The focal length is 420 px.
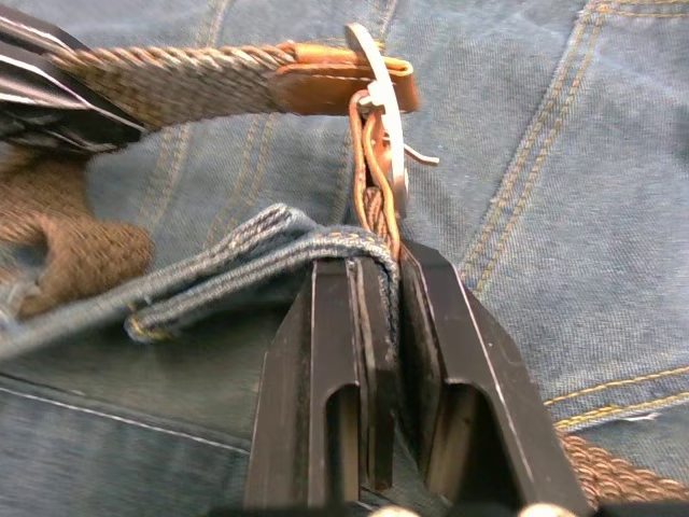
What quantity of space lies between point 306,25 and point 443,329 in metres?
0.179

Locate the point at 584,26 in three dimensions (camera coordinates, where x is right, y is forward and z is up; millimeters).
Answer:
(106, 185, 101)

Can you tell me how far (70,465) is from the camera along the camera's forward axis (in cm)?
10.8

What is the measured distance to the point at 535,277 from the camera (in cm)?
13.0

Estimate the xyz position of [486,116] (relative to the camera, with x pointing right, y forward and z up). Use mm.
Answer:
(57, 170, 55)

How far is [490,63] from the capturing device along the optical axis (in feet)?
0.598

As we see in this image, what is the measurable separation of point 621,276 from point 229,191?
5.56 inches

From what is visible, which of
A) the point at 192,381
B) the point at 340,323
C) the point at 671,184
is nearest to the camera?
the point at 340,323

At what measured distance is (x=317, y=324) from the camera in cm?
6.5

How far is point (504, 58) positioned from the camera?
182 mm

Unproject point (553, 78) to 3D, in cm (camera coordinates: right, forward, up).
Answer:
(8.8, 17.6, 7.4)

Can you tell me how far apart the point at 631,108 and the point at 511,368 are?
158 millimetres

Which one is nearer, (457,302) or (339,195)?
(457,302)

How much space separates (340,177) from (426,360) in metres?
0.110

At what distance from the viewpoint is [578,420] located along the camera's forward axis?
0.105 m

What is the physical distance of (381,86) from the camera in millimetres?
98

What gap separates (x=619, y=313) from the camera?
0.121 metres

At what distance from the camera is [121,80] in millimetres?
118

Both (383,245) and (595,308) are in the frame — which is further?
(595,308)

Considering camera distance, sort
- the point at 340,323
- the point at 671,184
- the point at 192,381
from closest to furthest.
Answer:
the point at 340,323
the point at 192,381
the point at 671,184

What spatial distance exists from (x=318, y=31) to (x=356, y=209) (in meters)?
0.141

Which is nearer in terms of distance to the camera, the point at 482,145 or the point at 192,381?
the point at 192,381

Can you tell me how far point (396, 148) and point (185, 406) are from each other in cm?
8.4
